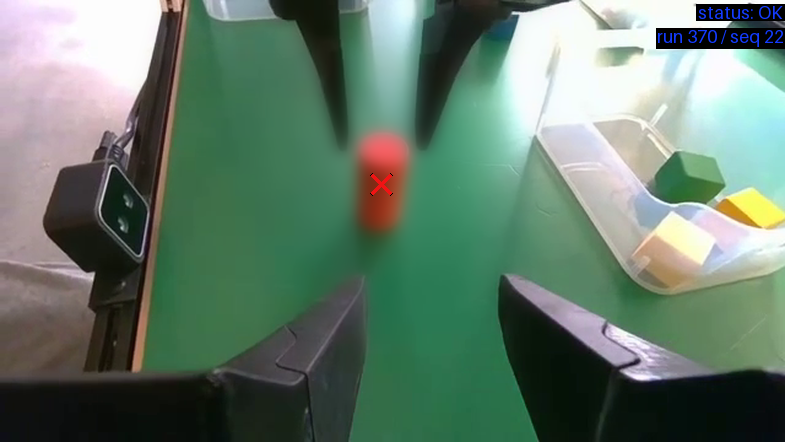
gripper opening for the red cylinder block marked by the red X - 3 centimeters
